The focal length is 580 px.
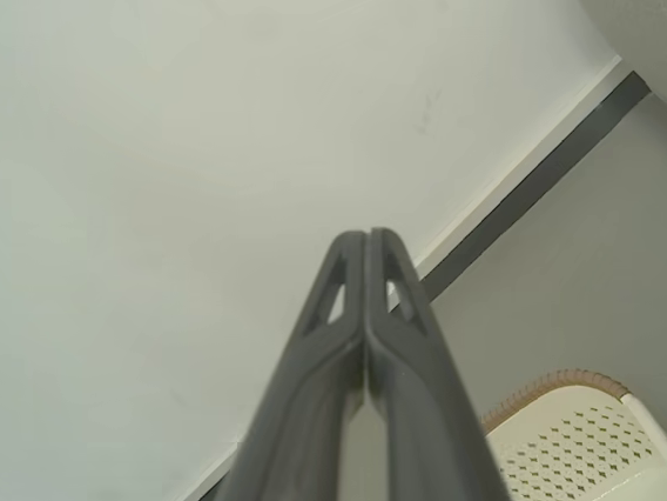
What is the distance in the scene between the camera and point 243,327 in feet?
2.673

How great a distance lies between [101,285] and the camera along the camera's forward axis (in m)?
0.755

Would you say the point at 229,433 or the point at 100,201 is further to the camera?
the point at 229,433

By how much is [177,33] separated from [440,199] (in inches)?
14.06

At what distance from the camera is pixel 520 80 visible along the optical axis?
2.074 ft

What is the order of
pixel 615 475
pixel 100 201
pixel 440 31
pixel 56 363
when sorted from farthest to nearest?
1. pixel 56 363
2. pixel 100 201
3. pixel 440 31
4. pixel 615 475

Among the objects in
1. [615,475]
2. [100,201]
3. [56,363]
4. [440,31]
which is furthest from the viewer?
[56,363]

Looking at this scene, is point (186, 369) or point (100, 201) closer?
point (100, 201)

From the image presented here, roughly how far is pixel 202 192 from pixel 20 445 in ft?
1.779

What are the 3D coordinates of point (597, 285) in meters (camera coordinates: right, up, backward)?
(0.289, -0.038, -0.601)

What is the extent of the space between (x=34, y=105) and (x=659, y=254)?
2.179 feet

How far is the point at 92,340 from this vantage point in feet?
2.651

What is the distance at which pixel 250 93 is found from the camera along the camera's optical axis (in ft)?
2.042

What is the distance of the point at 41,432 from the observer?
0.906 meters

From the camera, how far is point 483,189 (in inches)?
28.07

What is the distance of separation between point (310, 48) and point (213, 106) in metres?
0.123

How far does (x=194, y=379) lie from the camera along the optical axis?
2.842 feet

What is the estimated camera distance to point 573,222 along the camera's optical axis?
2.171 ft

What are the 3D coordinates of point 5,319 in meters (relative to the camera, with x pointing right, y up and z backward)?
(-0.423, -0.089, -0.777)

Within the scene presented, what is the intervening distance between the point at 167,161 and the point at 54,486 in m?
0.644

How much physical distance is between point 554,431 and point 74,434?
0.742 meters

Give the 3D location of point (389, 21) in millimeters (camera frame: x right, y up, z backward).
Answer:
(59, 238, -585)
